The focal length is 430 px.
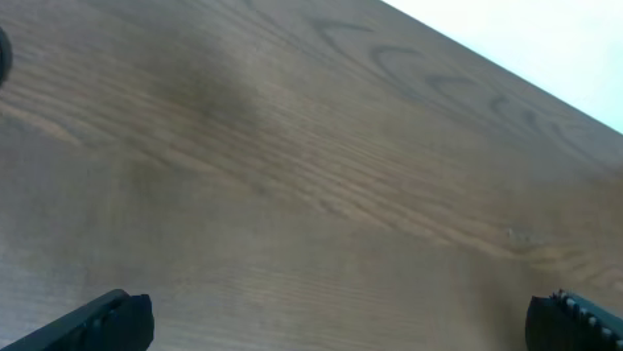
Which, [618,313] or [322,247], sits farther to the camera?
[618,313]

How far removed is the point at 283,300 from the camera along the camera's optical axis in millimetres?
435

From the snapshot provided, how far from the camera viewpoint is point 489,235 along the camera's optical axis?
59.4cm

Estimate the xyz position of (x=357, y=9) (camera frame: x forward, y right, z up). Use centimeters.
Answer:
(60.4, 6.6, 23.7)

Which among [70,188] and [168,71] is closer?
[70,188]

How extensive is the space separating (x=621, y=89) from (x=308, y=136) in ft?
2.09

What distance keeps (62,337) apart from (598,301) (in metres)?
0.80

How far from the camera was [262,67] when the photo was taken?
503 mm

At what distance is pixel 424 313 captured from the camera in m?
0.51

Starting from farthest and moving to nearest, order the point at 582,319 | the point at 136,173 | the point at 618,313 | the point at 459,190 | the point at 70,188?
the point at 618,313, the point at 459,190, the point at 136,173, the point at 70,188, the point at 582,319

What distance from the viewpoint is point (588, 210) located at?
0.73m

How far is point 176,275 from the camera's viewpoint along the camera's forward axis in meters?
0.40

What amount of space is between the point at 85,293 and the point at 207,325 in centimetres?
10.4

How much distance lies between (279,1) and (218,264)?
0.33 m

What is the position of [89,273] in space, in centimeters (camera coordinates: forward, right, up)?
(36.8, -18.2, -8.1)

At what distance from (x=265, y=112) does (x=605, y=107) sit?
0.71 m

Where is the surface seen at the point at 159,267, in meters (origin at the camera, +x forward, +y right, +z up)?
(0.393, -0.134, -0.081)

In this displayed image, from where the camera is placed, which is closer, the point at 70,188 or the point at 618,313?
the point at 70,188

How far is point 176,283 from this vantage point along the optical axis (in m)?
0.40

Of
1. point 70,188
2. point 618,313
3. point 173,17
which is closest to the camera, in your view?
point 70,188

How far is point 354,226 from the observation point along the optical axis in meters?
0.50

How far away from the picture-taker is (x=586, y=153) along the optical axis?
0.78 m

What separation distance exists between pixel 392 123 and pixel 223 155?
9.39 inches
